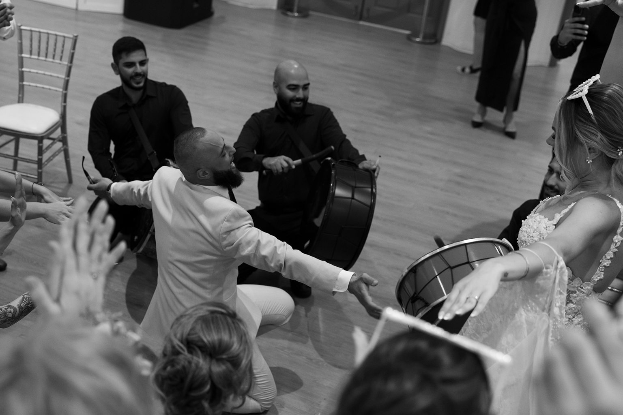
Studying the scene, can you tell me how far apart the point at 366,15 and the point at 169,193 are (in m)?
7.25

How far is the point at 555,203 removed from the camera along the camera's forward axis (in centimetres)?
223

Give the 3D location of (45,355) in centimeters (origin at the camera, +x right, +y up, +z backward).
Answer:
(-35, -19, -86)

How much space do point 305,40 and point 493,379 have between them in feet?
22.5

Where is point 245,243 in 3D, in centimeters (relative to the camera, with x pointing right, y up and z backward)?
(-24, -13, -235)

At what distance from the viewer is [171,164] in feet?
9.96

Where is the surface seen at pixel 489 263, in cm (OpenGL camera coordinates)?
(44, -14, -159)

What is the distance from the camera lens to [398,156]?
5.30m

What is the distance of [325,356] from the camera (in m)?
3.11

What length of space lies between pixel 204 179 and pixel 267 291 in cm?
73

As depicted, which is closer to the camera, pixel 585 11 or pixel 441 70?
pixel 585 11

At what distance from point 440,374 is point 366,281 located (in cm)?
132

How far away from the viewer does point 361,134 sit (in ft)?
18.3

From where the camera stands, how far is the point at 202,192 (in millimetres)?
2414

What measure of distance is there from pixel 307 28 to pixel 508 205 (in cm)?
474

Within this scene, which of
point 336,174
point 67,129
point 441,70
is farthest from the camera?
point 441,70

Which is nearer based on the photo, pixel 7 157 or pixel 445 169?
pixel 7 157

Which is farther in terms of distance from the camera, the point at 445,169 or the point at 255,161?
the point at 445,169

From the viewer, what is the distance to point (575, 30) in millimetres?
3891

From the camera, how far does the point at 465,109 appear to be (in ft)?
21.4

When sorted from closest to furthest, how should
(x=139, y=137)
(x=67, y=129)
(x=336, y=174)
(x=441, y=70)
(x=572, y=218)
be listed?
(x=572, y=218) → (x=336, y=174) → (x=139, y=137) → (x=67, y=129) → (x=441, y=70)

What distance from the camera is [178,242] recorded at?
8.06 ft

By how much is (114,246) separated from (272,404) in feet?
4.59
